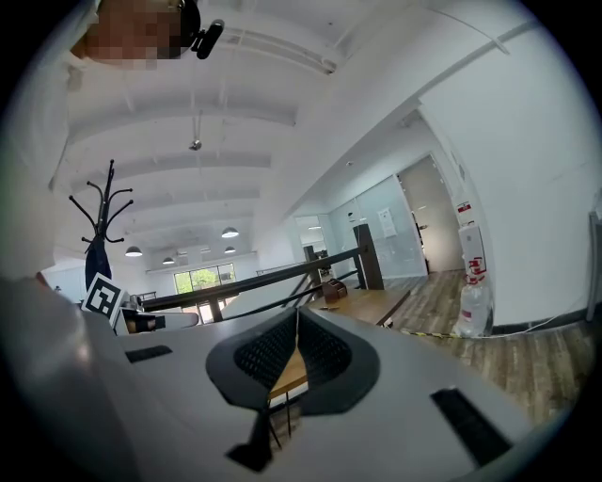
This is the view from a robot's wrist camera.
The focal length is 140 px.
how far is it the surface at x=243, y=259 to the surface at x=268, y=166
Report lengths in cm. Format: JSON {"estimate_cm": 424.7}
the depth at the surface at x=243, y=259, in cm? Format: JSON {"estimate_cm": 604.9}
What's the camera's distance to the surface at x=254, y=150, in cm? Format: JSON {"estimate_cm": 290.4}
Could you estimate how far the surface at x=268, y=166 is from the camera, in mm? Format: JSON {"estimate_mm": 3466}
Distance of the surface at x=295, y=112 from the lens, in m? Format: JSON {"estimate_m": 2.168}
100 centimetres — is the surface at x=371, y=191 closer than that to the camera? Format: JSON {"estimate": false}
